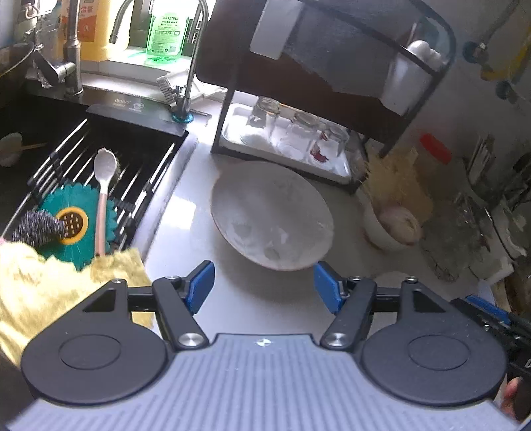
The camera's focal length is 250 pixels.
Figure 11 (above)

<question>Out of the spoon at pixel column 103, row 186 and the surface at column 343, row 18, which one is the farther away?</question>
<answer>the spoon at pixel column 103, row 186</answer>
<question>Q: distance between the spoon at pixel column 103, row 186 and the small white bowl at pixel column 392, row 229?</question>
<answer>19.1 inches</answer>
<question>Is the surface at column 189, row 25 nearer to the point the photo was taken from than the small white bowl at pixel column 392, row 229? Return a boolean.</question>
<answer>false</answer>
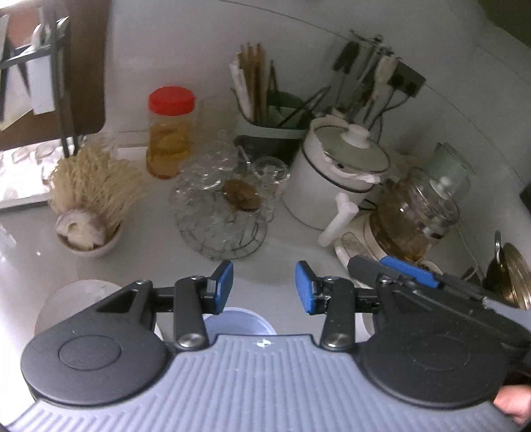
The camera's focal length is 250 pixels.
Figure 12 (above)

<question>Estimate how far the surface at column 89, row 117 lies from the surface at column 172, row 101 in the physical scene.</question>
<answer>6.4 inches</answer>
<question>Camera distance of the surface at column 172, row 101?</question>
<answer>15.4 inches</answer>
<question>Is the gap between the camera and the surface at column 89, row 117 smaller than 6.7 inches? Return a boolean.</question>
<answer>false</answer>
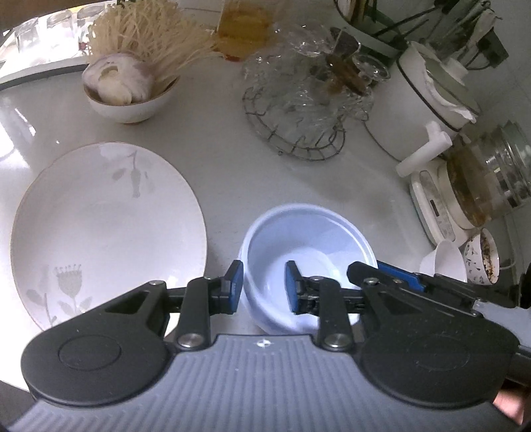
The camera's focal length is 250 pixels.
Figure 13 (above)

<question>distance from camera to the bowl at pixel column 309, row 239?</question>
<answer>8.7 inches</answer>
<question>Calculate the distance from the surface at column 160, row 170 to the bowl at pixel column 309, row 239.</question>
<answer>5.7 inches</answer>
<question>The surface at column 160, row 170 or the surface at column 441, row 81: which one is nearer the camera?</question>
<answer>the surface at column 160, row 170</answer>
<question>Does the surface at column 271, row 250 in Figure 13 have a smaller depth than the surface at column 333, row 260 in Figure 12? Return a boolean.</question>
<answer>true</answer>
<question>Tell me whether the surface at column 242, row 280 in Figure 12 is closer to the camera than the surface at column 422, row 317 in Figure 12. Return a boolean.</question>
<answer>false</answer>
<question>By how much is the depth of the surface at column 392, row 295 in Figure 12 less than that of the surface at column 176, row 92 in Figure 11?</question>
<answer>13.7 inches</answer>
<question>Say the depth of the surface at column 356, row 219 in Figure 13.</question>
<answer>12.9 inches</answer>
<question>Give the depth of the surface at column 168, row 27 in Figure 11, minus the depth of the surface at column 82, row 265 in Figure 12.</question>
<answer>3.8 inches</answer>
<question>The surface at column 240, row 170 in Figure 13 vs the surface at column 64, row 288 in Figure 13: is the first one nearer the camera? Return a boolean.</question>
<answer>false</answer>
